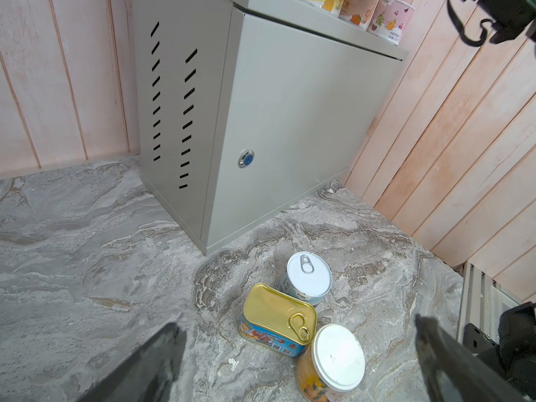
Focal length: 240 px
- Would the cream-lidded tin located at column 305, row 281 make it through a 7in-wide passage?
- Yep.
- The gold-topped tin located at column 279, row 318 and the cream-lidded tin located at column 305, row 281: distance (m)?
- About 0.062m.
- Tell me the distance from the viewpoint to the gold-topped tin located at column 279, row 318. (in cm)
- About 31.9cm.
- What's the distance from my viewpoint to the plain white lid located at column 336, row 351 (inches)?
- About 11.3in.
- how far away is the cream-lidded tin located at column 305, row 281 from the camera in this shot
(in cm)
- About 35.8cm.
